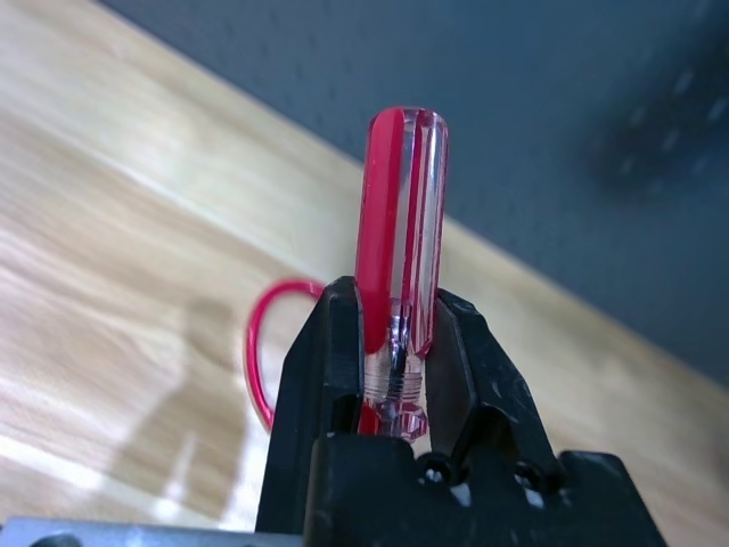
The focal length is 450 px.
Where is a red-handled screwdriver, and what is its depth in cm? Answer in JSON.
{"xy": [399, 228], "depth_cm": 11.8}
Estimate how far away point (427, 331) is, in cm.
11.3
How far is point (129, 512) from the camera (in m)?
0.19
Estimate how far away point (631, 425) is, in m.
0.30
